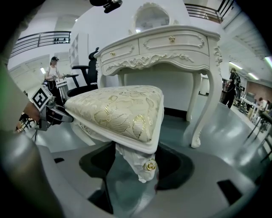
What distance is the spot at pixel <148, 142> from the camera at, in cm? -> 6.6 cm from the camera.
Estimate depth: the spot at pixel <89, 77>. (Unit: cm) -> That's 101.0 cm.
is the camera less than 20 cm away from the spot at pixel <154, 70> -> No.
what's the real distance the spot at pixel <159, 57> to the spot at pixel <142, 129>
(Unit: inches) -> approx 15.5 in
